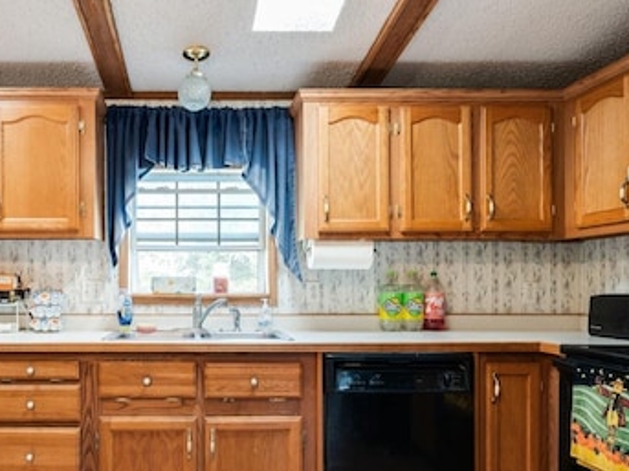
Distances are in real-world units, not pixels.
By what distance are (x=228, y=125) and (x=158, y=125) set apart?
371mm

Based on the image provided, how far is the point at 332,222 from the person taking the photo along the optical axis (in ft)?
10.0

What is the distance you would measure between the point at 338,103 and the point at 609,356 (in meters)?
1.60

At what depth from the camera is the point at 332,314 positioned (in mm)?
3389

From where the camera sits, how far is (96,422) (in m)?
2.50

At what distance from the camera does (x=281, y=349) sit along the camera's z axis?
104 inches

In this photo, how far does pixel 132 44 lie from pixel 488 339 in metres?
2.07

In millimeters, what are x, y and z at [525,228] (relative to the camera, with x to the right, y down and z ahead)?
(1001, -26, 3228)

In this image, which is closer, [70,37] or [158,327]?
[70,37]

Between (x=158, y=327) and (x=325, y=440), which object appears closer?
(x=325, y=440)

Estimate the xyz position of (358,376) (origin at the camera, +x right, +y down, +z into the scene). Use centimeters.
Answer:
(18, 61, 266)

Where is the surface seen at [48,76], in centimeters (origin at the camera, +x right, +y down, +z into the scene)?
(-134, -81, 296)

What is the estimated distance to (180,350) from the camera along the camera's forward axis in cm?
257

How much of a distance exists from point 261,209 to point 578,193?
1526 millimetres

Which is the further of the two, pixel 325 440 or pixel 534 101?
pixel 534 101

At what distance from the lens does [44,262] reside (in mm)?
3130

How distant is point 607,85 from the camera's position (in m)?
2.98

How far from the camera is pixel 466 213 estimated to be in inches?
125

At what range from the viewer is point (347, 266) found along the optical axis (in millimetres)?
3206

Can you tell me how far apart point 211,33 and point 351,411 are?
173 cm

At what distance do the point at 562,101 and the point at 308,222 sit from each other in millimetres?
1362
